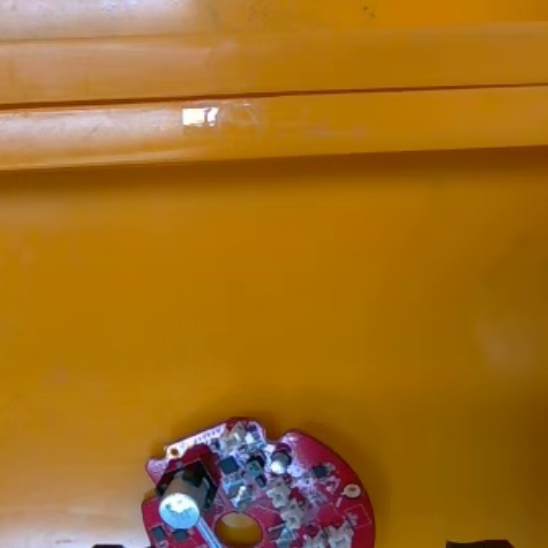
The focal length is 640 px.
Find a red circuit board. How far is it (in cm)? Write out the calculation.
Pixel: (325, 498)
Edges: (152, 546), (363, 486)
Size in the image = √((363 − 152)² + (546 − 486)²) = 219 px
Real size ≈ 9.0 cm
Distance from the camera = focal length × real size ÷ size in the image = 640 × 9.0 ÷ 219 = 26.3 cm
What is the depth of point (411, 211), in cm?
23.3
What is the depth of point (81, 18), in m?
0.21
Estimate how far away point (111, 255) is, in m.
0.23
